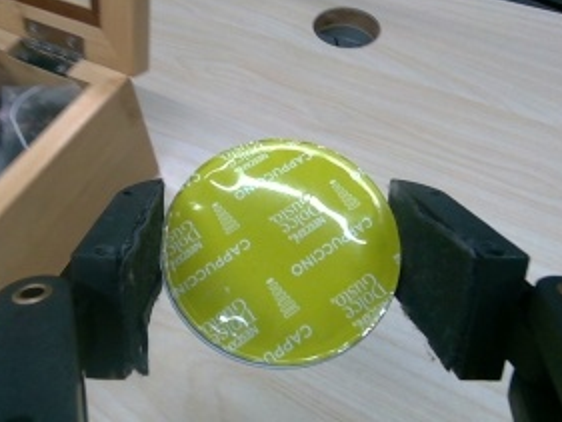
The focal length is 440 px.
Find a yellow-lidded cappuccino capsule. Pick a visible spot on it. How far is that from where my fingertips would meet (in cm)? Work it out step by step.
Where the fingertips would meet: at (271, 207), depth ≈ 11.2 cm
Yellow-lidded cappuccino capsule: at (281, 255), depth ≈ 8.2 cm
Ahead = object depth - fingertip depth = 8.2 - 11.2 = -3.0 cm
Right of the fingertips ≈ -0.1 cm
Down from the fingertips ≈ 0.7 cm
Distance = √(ahead² + right² + down²) = √((-3.0)² + (-0.1)² + 0.7²) = 3.1 cm
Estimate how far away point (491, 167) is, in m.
0.249
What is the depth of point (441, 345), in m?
0.074
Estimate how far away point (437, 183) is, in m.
0.245
